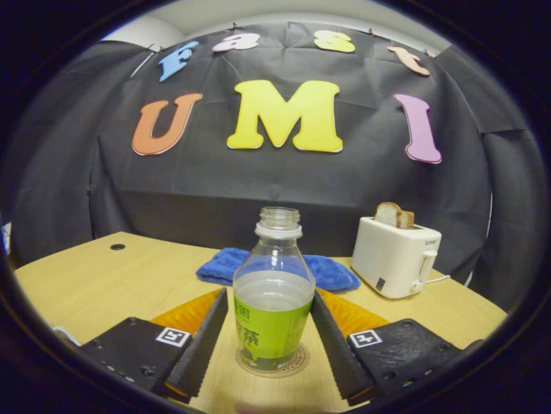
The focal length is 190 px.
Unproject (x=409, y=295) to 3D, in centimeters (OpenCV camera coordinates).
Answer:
(28.3, 20.6, 26.4)

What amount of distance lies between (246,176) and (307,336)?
18.96 inches

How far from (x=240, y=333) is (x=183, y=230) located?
0.537 metres

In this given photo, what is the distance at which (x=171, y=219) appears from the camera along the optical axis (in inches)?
22.58

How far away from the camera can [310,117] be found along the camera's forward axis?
512mm

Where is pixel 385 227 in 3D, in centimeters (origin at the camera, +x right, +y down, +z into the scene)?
(23.4, 4.7, 33.7)

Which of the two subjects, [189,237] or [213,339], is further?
[189,237]

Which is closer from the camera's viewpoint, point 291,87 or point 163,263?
point 163,263

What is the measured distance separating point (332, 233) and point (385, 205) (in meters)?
0.186

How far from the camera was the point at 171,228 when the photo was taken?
1.892 ft

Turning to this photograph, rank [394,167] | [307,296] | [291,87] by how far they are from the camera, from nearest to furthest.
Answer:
[307,296], [394,167], [291,87]

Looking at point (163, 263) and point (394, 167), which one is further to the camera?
point (394, 167)

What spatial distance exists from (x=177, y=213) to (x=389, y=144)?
0.744 metres

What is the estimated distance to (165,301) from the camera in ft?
0.800

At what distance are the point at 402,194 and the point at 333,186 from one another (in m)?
0.229

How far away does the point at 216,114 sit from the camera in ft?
1.812

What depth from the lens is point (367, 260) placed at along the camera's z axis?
1.244 ft

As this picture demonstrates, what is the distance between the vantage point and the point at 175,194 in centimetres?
56.4

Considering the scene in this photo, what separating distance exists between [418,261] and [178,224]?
688 mm

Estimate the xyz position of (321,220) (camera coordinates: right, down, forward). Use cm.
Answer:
(13.1, 4.3, 51.3)

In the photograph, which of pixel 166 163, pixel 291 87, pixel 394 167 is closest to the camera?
pixel 394 167

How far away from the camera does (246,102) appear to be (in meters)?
0.538

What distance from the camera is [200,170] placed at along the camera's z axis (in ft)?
1.822
